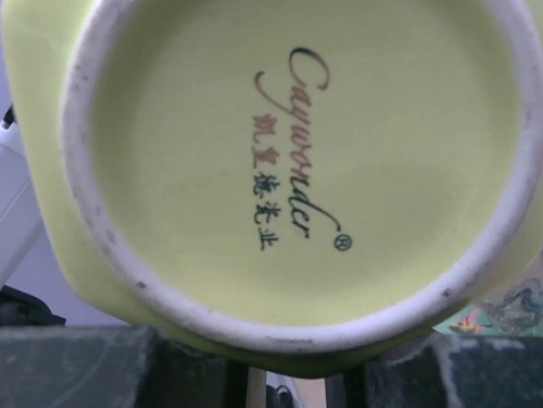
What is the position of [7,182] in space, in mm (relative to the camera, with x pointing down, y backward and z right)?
(-13, -291, -158)

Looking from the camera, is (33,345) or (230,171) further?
(230,171)

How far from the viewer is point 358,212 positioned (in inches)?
2.23

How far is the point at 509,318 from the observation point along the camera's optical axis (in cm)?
50.0

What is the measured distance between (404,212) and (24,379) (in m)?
0.042

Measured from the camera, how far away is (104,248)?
0.059 metres

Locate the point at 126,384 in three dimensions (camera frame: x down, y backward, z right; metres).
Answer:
(0.013, -0.034, -0.010)

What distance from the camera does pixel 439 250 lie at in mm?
57

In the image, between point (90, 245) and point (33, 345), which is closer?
point (33, 345)

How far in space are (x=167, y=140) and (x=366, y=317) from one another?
1.28 inches

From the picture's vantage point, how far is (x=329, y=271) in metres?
0.059

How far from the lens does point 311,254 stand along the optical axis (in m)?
0.058

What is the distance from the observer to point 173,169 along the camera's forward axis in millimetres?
57

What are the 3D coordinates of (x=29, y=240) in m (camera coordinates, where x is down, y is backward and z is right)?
(0.024, -0.313, -0.155)

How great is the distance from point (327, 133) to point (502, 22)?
0.89 inches

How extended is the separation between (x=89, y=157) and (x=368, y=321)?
3.9cm

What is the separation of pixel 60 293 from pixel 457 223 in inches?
28.98

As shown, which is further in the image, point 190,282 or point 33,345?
point 190,282

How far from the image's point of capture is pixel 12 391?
0.034 m

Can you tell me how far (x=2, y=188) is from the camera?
0.959 ft
